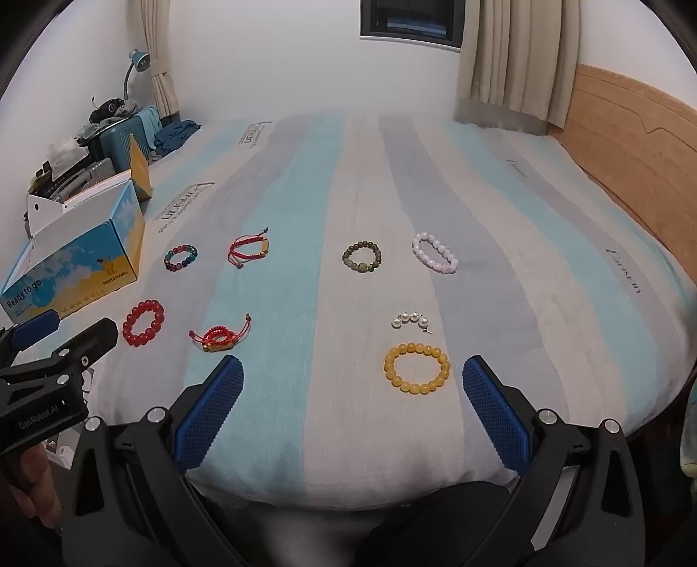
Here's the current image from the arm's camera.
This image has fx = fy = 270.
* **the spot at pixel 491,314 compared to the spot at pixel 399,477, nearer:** the spot at pixel 399,477
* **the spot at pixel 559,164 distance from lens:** 84.2 centimeters
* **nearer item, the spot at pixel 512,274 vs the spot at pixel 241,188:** the spot at pixel 512,274
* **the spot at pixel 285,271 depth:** 36.4 centimeters
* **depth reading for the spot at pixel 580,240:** 46.0 centimeters
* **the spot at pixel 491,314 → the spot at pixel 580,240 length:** 40.3 centimeters
